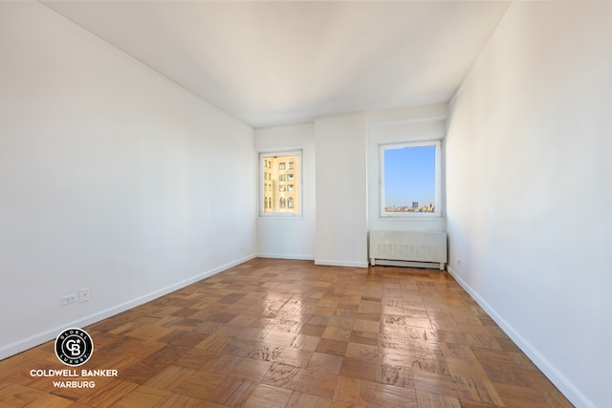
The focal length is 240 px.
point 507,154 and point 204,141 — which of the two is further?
point 204,141

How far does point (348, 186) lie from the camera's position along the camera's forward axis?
176 inches

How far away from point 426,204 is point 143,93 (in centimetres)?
472

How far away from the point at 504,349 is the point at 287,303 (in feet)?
6.50

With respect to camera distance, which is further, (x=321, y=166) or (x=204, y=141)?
(x=321, y=166)

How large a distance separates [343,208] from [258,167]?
7.23 ft

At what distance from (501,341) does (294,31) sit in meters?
3.24

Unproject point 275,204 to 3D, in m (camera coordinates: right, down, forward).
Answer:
(-0.67, 0.00, 5.47)

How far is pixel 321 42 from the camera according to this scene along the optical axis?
246 centimetres

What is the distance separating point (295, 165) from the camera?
5.33 metres

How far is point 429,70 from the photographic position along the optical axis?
9.93 feet

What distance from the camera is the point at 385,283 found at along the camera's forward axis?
353cm

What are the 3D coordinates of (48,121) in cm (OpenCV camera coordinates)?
(-216, -69, 205)

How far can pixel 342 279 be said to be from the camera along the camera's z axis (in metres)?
3.73

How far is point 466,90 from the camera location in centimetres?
319

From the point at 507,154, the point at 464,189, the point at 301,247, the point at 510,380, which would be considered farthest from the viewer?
the point at 301,247

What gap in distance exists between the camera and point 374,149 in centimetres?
479

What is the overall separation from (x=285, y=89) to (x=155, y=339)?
329 cm

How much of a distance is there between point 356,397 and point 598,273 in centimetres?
139

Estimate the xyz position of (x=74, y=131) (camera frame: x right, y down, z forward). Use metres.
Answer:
(-2.10, -0.66, 2.21)

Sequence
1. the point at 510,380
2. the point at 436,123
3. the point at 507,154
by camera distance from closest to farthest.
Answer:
the point at 510,380 < the point at 507,154 < the point at 436,123

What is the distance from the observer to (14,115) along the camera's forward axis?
1.86 m

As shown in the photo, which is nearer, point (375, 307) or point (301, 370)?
point (301, 370)
